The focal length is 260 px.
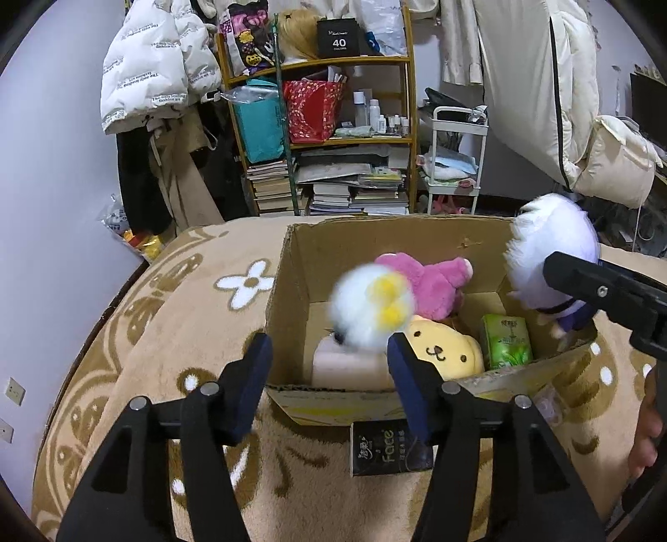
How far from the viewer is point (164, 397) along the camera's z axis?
0.210 metres

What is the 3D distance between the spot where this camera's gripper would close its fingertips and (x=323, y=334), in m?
0.134

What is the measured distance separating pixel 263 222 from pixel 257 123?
55.3 cm

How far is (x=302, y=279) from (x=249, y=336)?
8.8cm

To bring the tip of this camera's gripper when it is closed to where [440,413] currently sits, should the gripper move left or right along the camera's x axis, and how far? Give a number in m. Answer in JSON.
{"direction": "right", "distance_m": 0.035}

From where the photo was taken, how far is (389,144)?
36.26 inches

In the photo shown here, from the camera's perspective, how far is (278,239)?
0.414m

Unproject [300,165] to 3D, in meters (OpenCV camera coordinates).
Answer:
(-0.124, -0.445, 1.008)

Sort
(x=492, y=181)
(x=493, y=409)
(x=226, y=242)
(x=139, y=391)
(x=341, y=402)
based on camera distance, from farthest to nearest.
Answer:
(x=492, y=181)
(x=226, y=242)
(x=139, y=391)
(x=341, y=402)
(x=493, y=409)

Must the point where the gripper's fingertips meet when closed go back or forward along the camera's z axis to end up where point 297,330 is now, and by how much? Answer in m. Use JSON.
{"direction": "forward", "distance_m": 0.092}

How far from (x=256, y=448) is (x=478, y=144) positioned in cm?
140.9

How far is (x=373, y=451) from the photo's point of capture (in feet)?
0.515

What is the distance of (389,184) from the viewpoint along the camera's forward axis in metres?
0.987

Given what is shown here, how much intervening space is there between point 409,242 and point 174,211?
3.375 feet

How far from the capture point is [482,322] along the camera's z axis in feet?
0.729

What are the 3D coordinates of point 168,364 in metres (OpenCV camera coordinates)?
(-0.186, 0.106, 0.240)

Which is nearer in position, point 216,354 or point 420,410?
point 420,410

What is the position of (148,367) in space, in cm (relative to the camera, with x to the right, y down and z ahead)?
(-21.8, 11.4, 23.6)

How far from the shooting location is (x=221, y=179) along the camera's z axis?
1033 mm

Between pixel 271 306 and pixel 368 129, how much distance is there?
2.996 ft

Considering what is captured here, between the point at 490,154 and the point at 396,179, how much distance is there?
60.0cm

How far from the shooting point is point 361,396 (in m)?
0.124

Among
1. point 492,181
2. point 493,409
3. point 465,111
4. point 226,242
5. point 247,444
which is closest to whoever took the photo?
point 493,409

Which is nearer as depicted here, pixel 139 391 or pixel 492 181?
pixel 139 391

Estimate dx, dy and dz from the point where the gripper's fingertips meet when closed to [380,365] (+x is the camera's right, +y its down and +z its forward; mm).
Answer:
(33, 26, 27)

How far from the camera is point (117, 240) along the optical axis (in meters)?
0.852

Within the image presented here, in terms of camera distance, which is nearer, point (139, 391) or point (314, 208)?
point (139, 391)
